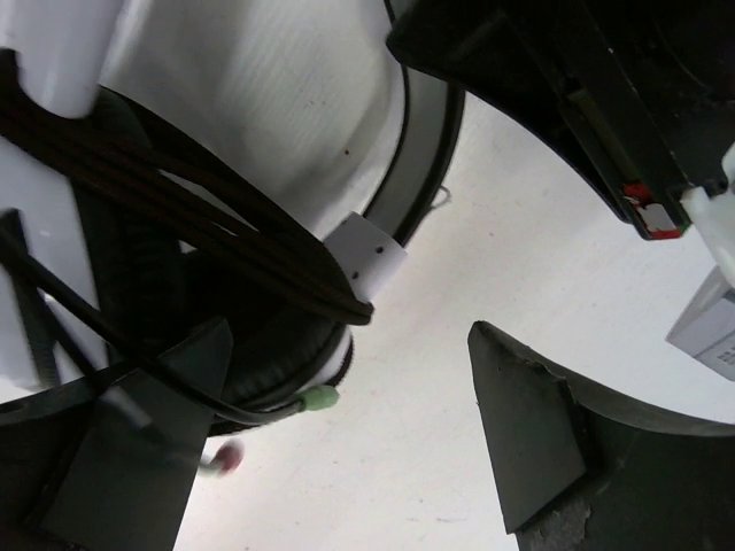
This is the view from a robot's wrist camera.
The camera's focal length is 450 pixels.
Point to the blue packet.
not in view
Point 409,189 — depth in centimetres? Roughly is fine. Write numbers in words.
twenty-one centimetres
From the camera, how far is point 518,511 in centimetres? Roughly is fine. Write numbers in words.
ten centimetres
